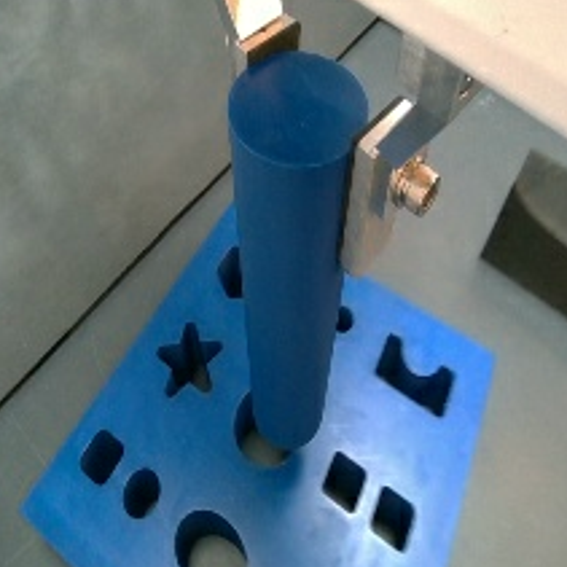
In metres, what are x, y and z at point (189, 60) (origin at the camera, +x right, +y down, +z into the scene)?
(-0.095, -0.169, 0.423)

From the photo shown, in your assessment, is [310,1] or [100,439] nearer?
[100,439]

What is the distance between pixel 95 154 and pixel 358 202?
31.9cm

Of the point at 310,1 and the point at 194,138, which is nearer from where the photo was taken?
the point at 194,138

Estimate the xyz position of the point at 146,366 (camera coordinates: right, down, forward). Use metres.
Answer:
(-0.096, 0.044, 0.295)

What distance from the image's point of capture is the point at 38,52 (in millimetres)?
341

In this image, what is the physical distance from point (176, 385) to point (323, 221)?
238 mm

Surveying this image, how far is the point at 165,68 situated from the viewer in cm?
40.7

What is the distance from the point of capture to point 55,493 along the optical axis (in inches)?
10.02

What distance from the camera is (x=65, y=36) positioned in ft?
1.16

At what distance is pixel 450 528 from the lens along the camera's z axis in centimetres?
25.0

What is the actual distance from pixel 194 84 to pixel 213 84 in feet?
0.07

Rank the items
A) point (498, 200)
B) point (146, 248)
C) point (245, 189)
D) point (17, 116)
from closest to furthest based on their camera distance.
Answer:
point (245, 189) < point (17, 116) < point (146, 248) < point (498, 200)

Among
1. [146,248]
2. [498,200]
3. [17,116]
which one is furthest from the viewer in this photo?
[498,200]

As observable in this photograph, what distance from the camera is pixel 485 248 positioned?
0.40m

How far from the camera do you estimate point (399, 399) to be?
0.942 feet

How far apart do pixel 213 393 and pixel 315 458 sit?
76mm

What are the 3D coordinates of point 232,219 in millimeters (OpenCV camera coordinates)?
(-43, -41, 359)

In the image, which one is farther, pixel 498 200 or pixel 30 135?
pixel 498 200

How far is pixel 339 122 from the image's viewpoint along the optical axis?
4.64 inches

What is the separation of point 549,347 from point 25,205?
0.45 m

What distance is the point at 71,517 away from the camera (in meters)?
0.25

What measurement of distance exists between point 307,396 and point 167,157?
28.4 cm
